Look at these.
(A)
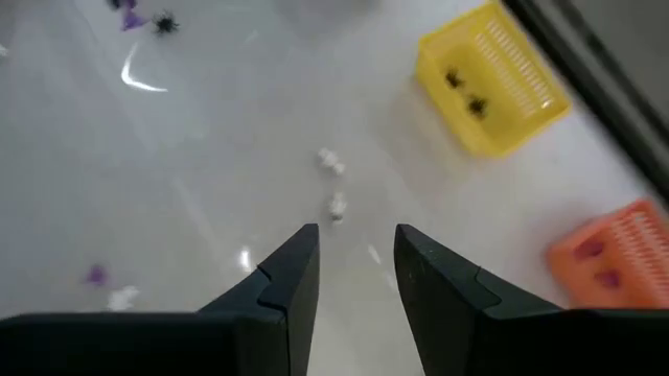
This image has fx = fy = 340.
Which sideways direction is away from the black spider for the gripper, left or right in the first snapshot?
right
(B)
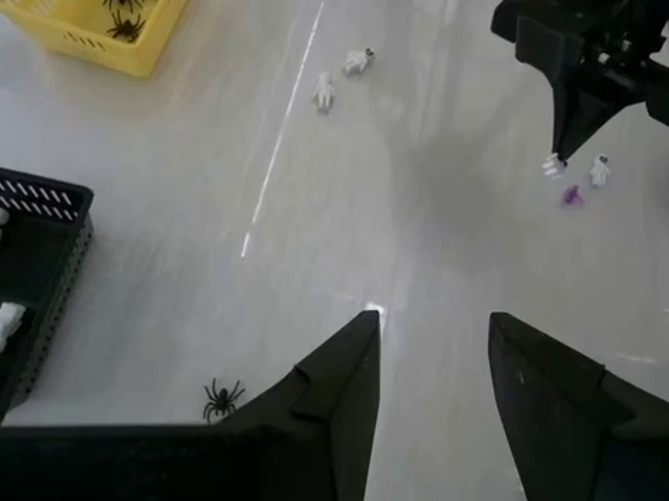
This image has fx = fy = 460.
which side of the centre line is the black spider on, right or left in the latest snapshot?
left
